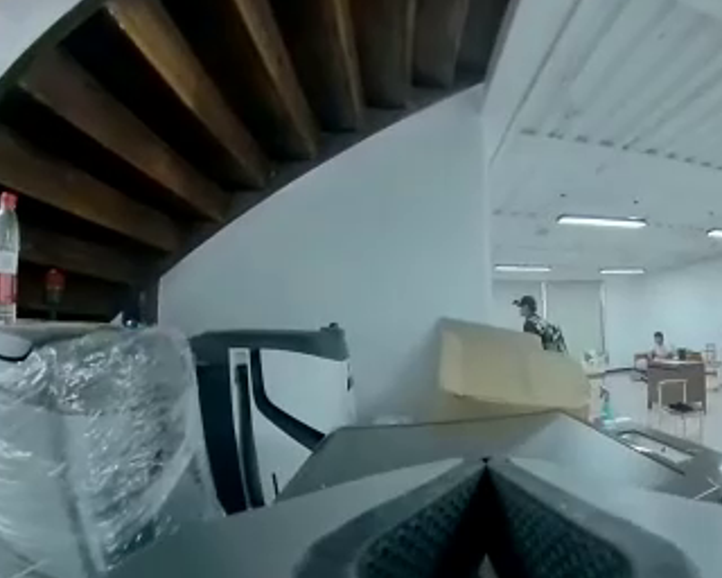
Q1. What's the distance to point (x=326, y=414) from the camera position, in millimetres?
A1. 1200 millimetres

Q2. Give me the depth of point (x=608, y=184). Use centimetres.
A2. 279.6 centimetres

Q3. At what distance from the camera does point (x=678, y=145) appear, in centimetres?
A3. 192.9 centimetres

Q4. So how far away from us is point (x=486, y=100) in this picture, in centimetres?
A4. 168.8 centimetres

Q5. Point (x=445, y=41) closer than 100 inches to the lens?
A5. yes

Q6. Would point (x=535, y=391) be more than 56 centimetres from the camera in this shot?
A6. yes

